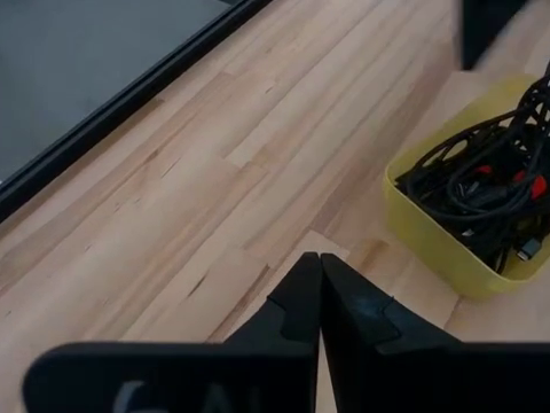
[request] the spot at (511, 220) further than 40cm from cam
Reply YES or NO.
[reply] NO
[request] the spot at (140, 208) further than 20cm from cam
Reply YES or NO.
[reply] YES
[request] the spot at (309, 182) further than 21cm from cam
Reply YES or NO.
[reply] YES
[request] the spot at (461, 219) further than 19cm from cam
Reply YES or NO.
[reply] YES
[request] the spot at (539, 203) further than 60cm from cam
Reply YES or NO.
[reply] NO
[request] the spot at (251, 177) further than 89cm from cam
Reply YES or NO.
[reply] NO
